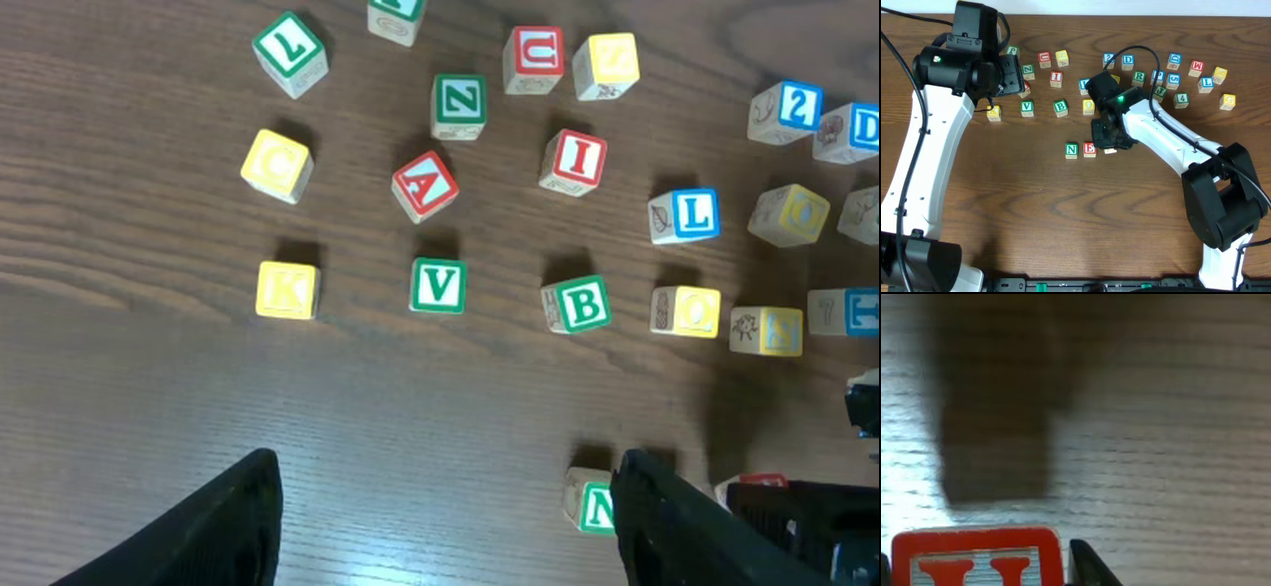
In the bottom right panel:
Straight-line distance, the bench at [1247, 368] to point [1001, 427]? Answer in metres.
0.059
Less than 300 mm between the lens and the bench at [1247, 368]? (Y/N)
Y
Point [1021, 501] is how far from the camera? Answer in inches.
5.1
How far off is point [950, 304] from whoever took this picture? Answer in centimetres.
10.7
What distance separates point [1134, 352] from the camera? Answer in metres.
0.120
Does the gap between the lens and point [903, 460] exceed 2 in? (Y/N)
Y
